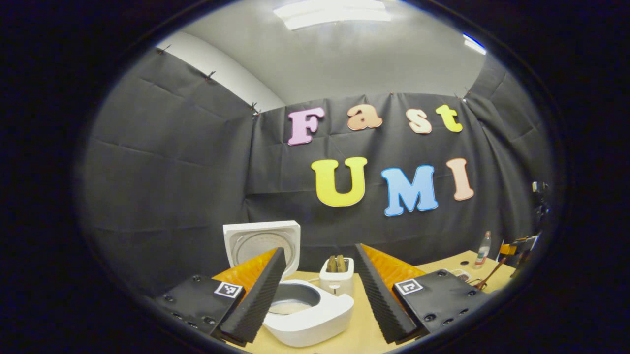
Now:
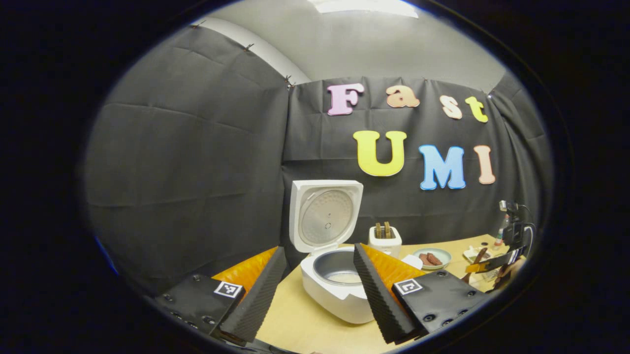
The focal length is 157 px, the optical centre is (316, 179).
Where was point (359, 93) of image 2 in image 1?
[319, 118]
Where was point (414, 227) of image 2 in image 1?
hidden
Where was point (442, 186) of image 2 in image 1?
[410, 209]
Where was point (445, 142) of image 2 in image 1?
[412, 162]
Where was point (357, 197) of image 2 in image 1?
[295, 237]
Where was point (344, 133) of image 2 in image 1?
[303, 164]
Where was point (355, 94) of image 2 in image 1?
[315, 120]
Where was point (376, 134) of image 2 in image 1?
[334, 163]
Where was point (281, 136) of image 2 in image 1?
[244, 168]
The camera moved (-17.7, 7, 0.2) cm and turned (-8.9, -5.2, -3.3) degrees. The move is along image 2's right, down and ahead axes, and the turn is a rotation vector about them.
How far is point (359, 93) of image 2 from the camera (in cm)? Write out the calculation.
Same point in image 1: (319, 118)
Lens distortion: too large to triangulate
Depth by eye ≈ 102.0 cm
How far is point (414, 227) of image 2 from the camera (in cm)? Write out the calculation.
Same point in image 1: hidden, so can't triangulate
Depth by eye ≈ 81.0 cm
